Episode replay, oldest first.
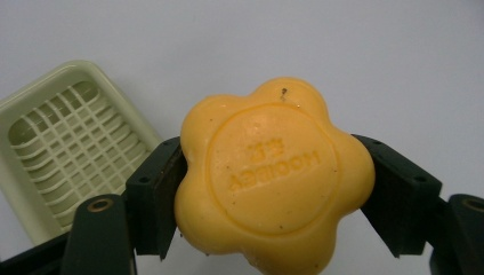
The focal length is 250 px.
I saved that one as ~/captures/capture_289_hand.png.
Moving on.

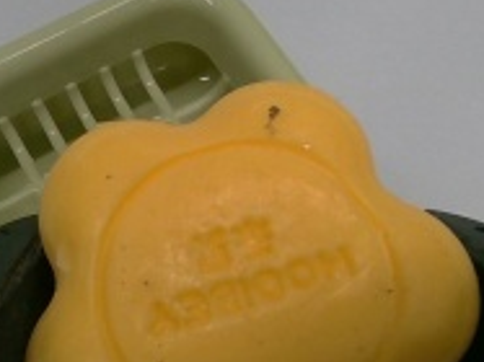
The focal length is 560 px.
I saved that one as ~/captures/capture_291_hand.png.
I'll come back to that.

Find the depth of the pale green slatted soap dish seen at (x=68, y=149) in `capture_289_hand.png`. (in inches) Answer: 6.5 inches
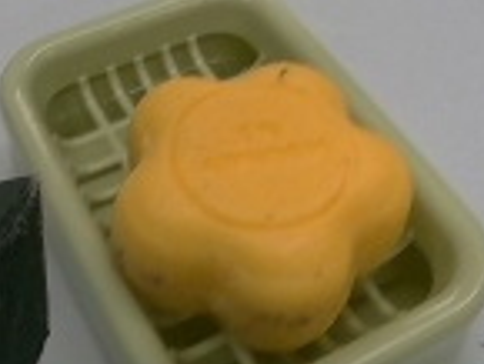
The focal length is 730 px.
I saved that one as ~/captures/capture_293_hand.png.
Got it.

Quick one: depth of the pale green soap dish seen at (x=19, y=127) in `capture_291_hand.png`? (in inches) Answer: 4.9 inches
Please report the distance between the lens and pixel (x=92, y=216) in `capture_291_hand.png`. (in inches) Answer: 2.6 inches
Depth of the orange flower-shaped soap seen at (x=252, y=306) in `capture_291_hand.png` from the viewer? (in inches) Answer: 2.5 inches
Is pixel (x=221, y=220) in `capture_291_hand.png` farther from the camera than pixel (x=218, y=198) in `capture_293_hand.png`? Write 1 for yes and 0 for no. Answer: 0
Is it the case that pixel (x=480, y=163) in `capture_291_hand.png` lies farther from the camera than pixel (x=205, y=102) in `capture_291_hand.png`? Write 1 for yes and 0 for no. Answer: 1
